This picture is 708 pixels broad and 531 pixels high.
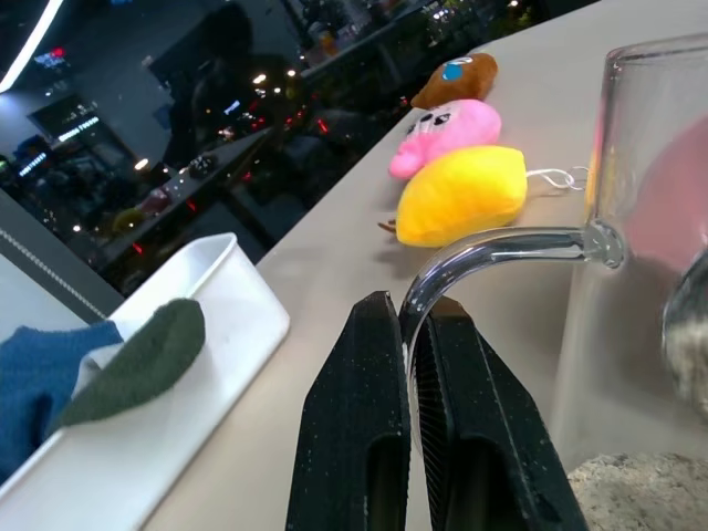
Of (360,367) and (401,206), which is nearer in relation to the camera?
(360,367)

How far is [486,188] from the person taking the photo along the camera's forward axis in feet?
0.90

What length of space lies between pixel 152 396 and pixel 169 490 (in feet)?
0.31

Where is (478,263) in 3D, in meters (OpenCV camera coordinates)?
(0.023, -0.001, 0.082)

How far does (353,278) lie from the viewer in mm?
358

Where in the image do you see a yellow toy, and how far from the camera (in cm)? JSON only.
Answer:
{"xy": [461, 196], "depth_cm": 28.0}

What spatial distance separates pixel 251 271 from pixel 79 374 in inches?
5.03

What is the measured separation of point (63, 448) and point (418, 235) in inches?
9.45

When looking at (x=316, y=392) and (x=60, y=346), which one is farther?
(x=60, y=346)

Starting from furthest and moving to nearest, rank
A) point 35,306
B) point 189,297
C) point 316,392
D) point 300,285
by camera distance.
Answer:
point 35,306
point 300,285
point 189,297
point 316,392

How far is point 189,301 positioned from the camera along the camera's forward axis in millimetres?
265

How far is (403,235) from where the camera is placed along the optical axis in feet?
0.99

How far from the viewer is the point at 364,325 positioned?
0.08 m

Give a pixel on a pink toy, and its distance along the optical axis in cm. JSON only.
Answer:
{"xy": [453, 127], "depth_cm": 37.4}

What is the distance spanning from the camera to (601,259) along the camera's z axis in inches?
3.16

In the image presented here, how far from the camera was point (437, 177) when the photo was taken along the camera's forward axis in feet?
0.96

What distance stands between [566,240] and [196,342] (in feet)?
0.70

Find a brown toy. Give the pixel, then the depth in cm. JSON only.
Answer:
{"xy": [457, 79], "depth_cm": 48.1}

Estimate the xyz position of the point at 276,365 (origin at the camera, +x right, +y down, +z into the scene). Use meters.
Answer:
(-0.058, 0.074, 0.324)

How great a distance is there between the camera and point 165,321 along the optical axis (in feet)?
0.84
